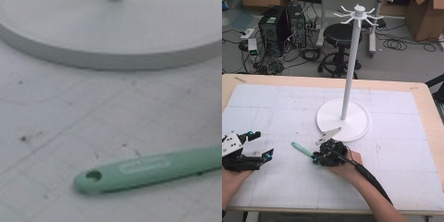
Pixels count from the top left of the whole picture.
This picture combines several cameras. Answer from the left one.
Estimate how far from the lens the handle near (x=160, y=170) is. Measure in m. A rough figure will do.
approximately 0.22 metres
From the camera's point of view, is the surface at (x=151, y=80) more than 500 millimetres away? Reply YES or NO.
NO
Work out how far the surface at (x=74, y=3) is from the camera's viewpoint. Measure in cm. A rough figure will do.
approximately 38 centimetres
